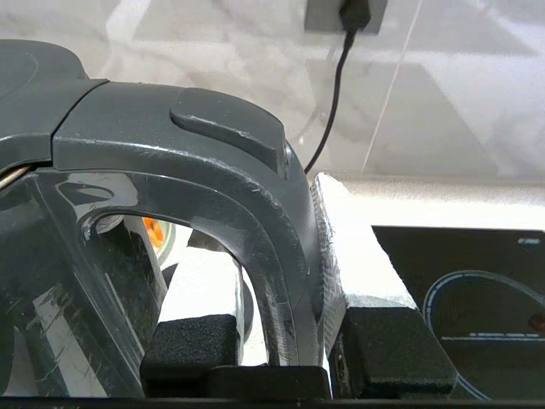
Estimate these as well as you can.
camera depth of the surface at [532, 321]	49.5 cm
the surface at [521, 230] or the surface at [444, 68] farther away	the surface at [521, 230]
deeper of the surface at [79, 46] and the surface at [493, 96]	the surface at [493, 96]
viewer distance to the surface at [529, 128]	56.8 cm
the surface at [507, 90] depth (from camera)	52.2 cm
point-to-point distance the surface at [79, 46]–the surface at [529, 128]	63.0 cm
